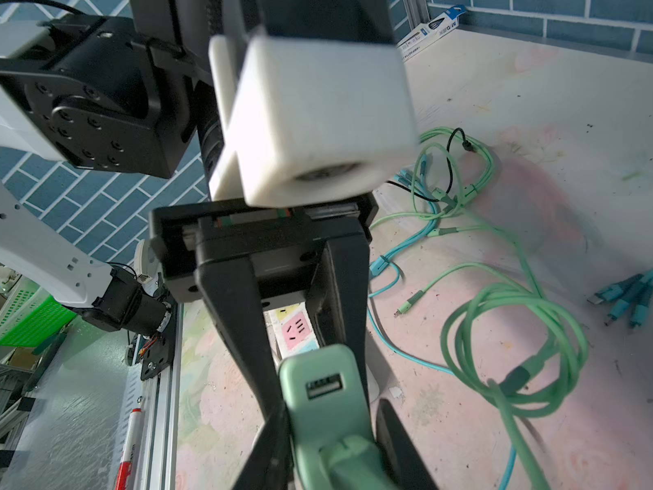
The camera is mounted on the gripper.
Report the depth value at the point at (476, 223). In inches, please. 12.0 inches
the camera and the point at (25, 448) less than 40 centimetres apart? no
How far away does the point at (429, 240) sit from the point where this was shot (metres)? 0.325 metres
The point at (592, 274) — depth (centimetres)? 22.9 centimetres
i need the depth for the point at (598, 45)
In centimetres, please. 36.1 centimetres
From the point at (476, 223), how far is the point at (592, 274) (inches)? 4.1 inches
